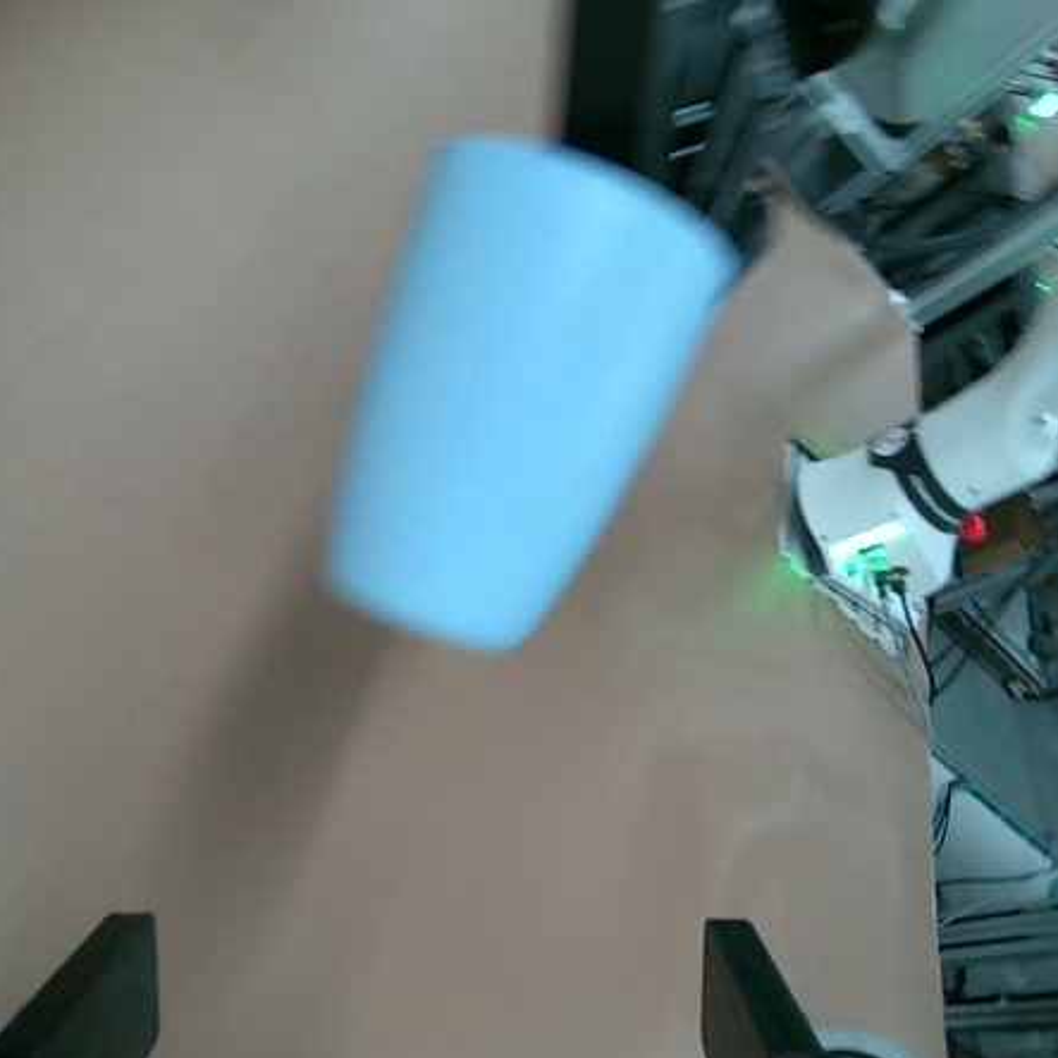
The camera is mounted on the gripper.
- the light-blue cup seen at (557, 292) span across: 9.8 centimeters.
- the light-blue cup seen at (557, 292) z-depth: 27.7 centimeters.
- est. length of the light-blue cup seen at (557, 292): 15.9 centimeters.
